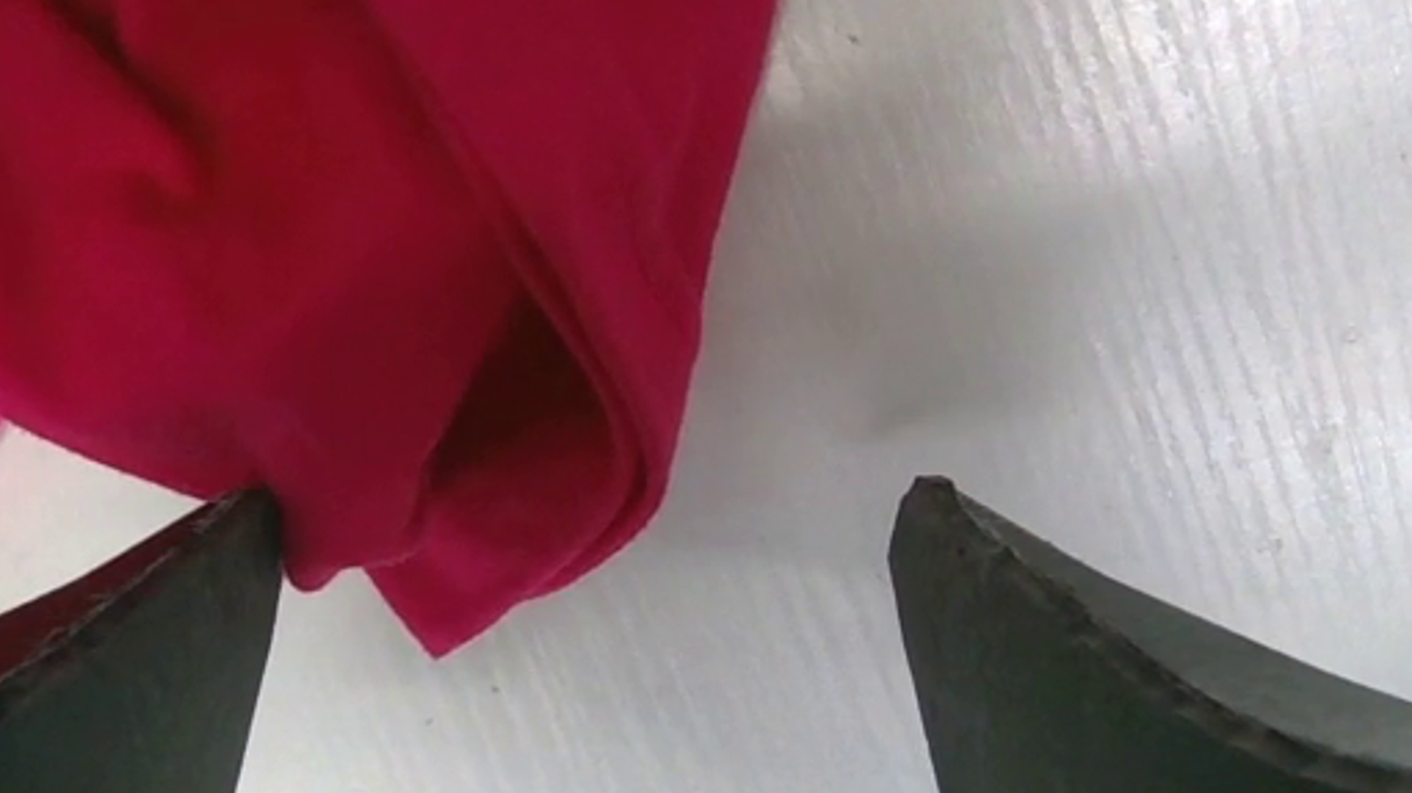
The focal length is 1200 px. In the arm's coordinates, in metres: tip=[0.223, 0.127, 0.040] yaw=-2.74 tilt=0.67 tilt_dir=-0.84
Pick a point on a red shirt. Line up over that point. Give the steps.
Red shirt: pixel (255, 189)
Where the gripper would land: (587, 492)
Error right in the picture ≈ -0.039 m
Error up in the picture ≈ 0.038 m
Picture right, in the arm's axes = (cos(yaw), sin(yaw)) = (cos(-2.74), sin(-2.74)) = (-0.920, -0.391)
Picture up, in the arm's axes = (-sin(yaw), cos(yaw)) = (0.391, -0.920)
Move = error right × picture right + error up × picture up = -0.039 × (-0.920, -0.391) + 0.038 × (0.391, -0.920) = (0.051, -0.020) m
Target = tip + move = (0.223, 0.127) + (0.051, -0.020) = (0.274, 0.107) m
Length of the move = √(0.051² + (-0.020)²) = 0.055 m
Lined up already (within 0.02 m)? 0.055 ≥ 0.02, so no
